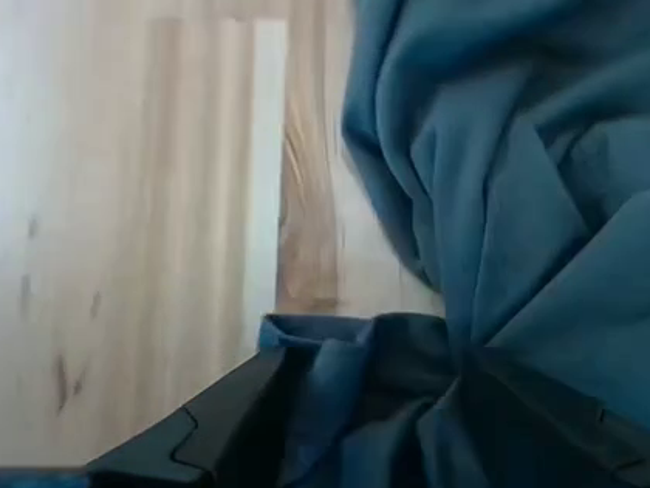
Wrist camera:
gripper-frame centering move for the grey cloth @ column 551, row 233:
37 millimeters to the right, then 28 millimeters up
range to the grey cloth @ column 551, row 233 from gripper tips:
48 millimeters
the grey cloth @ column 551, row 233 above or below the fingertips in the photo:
above
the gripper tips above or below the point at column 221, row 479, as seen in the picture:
above
